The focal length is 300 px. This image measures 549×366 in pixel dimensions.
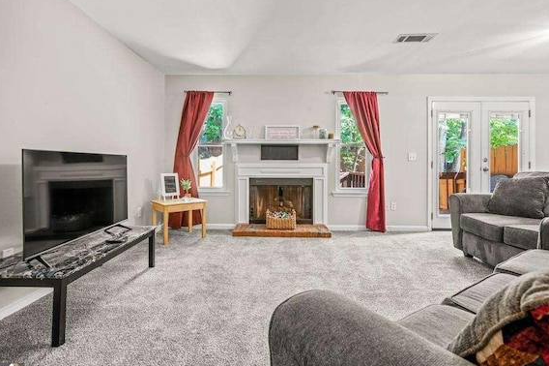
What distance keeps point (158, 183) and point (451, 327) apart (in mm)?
4351

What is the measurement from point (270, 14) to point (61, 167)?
2.18 metres

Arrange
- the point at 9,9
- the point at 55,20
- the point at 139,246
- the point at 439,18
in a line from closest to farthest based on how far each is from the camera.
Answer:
the point at 9,9
the point at 55,20
the point at 439,18
the point at 139,246

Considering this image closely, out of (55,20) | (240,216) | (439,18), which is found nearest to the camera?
(55,20)

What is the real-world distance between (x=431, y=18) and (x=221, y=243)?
3.42 metres

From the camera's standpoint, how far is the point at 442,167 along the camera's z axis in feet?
15.7

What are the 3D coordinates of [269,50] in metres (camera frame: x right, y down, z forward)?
(-0.07, -1.64, 3.70)

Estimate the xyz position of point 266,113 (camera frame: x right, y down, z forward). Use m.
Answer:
(-0.13, -1.10, 4.78)

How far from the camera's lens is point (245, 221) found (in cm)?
478

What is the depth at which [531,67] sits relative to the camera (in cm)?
436

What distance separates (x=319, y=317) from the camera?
2.61ft

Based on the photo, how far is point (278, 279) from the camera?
2.73 metres

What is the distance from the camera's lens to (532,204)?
3055mm

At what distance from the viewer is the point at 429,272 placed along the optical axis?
9.54 feet

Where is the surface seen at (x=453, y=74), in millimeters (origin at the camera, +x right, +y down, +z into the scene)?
(2781, -1690, 4662)

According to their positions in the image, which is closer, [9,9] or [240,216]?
[9,9]

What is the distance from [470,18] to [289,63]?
2116 millimetres

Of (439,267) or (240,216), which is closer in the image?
(439,267)

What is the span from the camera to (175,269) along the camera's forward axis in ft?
9.70

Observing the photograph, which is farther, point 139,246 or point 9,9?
point 139,246

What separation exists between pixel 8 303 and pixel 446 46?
4836 millimetres

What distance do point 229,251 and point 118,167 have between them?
5.05ft

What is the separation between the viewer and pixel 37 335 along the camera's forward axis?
5.91 ft
